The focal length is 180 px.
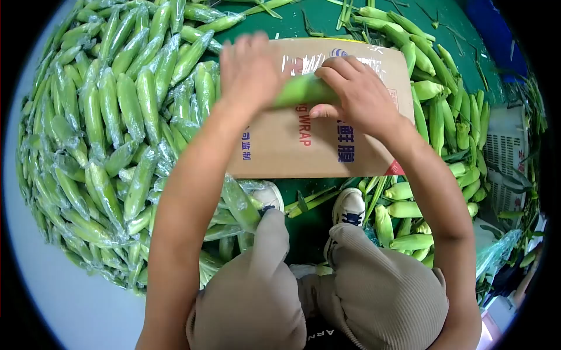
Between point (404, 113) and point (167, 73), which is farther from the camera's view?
point (167, 73)

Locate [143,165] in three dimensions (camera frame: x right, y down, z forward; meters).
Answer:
(-0.306, -0.023, 0.324)

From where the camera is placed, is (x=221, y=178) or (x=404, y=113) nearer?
(x=221, y=178)

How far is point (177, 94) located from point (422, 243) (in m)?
0.96

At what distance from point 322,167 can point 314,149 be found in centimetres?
3.8

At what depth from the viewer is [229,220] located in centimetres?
50.4

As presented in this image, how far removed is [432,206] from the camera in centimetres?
20.3

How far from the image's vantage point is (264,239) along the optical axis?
0.32 metres

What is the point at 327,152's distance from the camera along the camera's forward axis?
1.115 ft

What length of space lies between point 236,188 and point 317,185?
0.29 m

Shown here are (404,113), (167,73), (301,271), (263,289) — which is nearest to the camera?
(263,289)

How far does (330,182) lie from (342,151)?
0.783 ft

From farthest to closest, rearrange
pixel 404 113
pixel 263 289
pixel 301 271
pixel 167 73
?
pixel 301 271, pixel 167 73, pixel 404 113, pixel 263 289

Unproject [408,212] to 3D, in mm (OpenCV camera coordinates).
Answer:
(465, 133, 511)

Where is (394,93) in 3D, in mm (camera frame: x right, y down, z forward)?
(252, -176, 300)

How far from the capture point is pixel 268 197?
0.53 metres

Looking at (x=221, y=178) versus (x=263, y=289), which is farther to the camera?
(x=221, y=178)

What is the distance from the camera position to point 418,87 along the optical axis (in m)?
0.36

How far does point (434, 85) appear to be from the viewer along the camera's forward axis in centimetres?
33.5

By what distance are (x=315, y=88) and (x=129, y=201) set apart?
0.49m

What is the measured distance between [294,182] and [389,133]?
369 millimetres

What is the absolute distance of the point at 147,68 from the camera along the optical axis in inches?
12.55

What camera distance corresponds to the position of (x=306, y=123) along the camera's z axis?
0.34m
